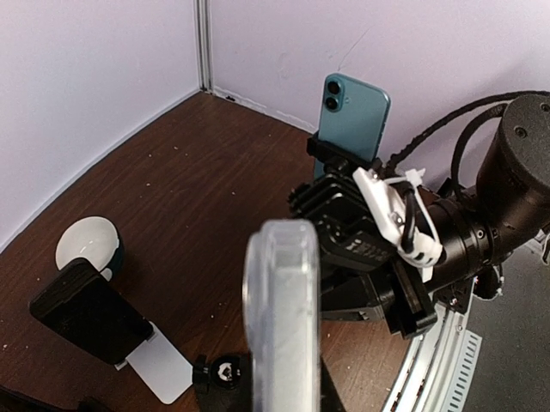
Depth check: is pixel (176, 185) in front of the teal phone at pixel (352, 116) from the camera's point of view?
No.
